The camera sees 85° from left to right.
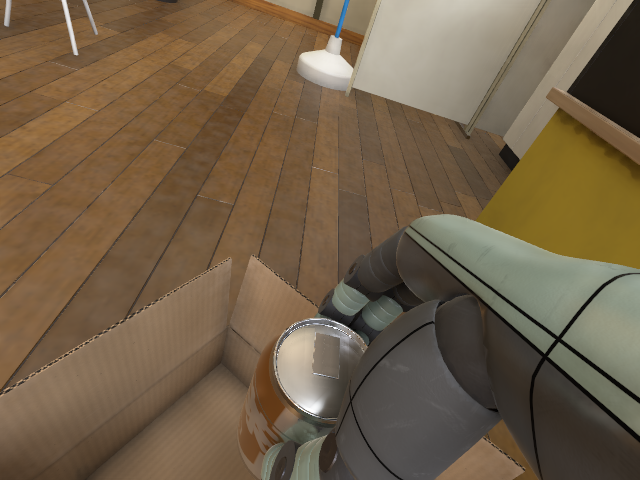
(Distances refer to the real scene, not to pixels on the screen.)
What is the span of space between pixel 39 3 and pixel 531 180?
2.013m

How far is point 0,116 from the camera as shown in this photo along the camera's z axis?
0.844 metres

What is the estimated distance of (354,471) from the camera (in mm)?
97

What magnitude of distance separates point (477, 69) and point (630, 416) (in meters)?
1.922

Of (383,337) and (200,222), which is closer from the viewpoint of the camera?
(383,337)

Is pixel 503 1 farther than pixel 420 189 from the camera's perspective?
Yes

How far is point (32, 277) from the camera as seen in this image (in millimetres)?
564

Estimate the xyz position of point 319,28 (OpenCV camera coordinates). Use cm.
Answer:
(-0.4, -168.3, 275.6)

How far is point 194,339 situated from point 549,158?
813 millimetres

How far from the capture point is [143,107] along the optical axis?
1076 mm

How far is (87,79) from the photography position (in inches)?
43.52

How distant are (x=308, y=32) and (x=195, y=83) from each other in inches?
66.42

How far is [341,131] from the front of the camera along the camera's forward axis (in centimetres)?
138.9

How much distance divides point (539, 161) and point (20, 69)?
4.782 feet

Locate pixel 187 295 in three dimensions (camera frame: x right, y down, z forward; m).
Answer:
(-0.140, 0.059, 0.365)

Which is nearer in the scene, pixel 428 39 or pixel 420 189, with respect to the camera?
pixel 420 189

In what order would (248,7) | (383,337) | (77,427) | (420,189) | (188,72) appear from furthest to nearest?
(248,7) → (188,72) → (420,189) → (77,427) → (383,337)

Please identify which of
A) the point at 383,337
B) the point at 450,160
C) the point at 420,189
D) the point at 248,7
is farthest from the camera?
the point at 248,7

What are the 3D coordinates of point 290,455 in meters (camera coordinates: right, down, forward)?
(-0.012, 0.085, 0.136)

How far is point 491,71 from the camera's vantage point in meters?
1.640

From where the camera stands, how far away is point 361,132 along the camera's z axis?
144.3 cm

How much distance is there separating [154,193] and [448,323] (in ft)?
2.731

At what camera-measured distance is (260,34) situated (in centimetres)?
217.2
